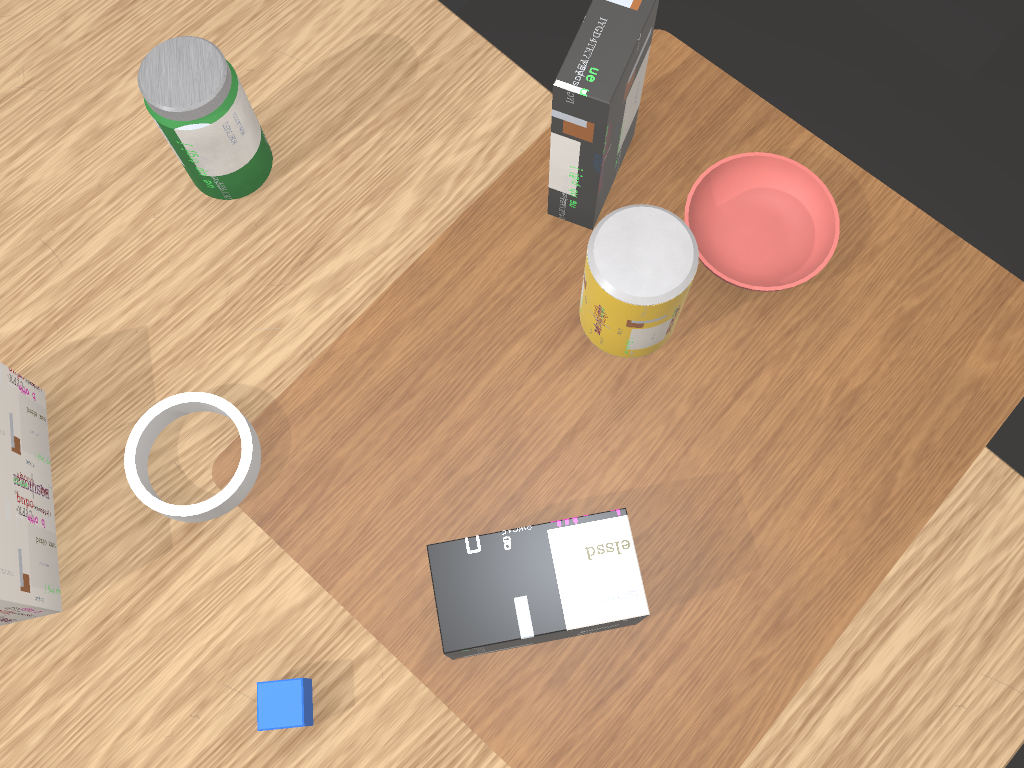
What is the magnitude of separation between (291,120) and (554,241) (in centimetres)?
24.4

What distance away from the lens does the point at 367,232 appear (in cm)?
77.3

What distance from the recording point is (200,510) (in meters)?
0.679

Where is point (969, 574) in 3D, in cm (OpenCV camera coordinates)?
(32.1, 13.3, 68.2)

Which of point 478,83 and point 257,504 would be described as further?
point 478,83

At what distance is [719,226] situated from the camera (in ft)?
2.509

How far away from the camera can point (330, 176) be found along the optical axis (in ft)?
2.588

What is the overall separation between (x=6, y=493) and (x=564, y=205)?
17.39 inches

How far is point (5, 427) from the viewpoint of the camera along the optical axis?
2.159 feet

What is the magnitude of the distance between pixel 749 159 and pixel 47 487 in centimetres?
57.9

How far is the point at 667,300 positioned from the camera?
0.635 m

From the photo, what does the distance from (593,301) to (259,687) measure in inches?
13.37

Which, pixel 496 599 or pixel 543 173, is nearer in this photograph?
pixel 496 599

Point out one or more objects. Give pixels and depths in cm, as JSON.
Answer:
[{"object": "can", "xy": [636, 279], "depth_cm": 63.6}, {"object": "box", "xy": [536, 584], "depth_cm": 60.4}]

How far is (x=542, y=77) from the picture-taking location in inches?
62.57

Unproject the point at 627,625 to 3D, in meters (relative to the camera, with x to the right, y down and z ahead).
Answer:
(0.079, 0.165, 0.664)

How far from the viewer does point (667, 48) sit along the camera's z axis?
0.822m

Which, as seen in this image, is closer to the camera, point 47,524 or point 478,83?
point 47,524
